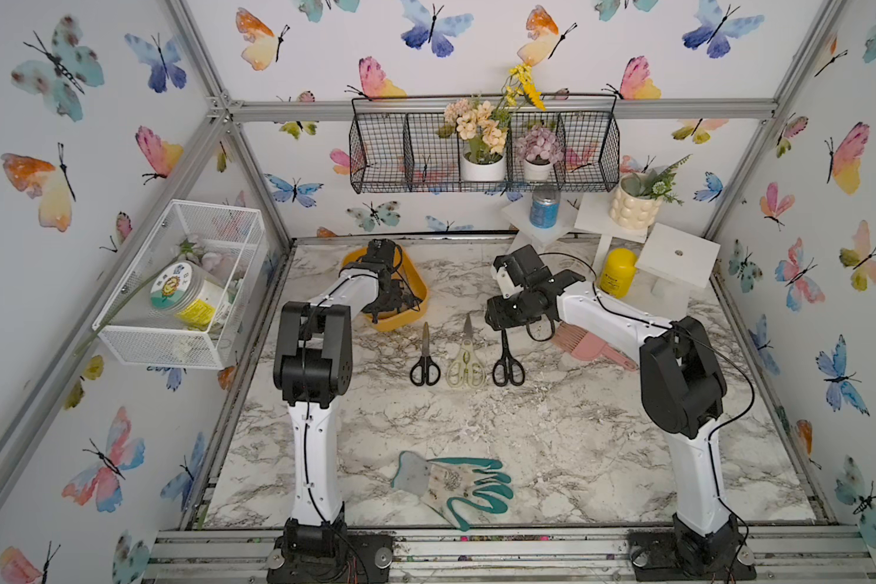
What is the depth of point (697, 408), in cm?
55.5
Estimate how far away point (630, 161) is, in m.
1.10
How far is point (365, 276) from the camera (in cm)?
77.1
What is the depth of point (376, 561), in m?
0.74
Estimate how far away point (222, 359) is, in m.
0.66
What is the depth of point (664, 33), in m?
0.87
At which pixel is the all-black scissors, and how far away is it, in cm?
(505, 370), 98.3 cm
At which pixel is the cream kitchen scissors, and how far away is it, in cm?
(467, 367), 98.3 cm
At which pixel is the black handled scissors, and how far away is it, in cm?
(427, 370), 98.3 cm
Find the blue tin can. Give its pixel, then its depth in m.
(546, 202), 0.984 m
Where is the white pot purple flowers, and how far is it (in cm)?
(540, 149), 89.9 cm
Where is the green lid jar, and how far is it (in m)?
(175, 285), 0.653 m
